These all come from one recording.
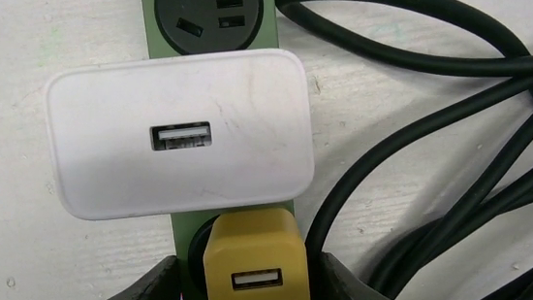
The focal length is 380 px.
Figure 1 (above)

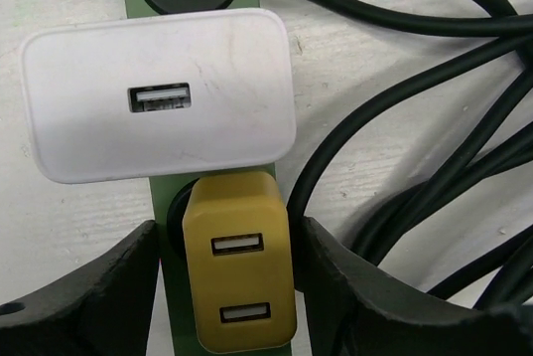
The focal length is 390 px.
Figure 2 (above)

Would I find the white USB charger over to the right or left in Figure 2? left
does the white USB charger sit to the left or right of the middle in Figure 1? left
